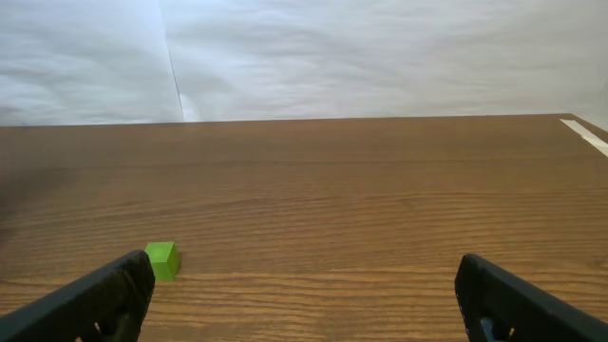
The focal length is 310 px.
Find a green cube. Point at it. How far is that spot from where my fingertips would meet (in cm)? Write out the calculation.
Where the fingertips would meet: at (303, 269), depth ≈ 9.9 cm
Green cube: at (161, 251), depth ≈ 30.4 cm
Ahead = object depth − fingertip depth = 30.4 − 9.9 = 20.5 cm
Right of the fingertips ≈ -13.8 cm
Down from the fingertips ≈ 4.5 cm
Distance = √(ahead² + right² + down²) = √(20.5² + (-13.8)² + 4.5²) = 25.1 cm
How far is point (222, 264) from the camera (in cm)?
32.0
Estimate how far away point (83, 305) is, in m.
0.070
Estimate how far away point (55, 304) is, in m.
0.068
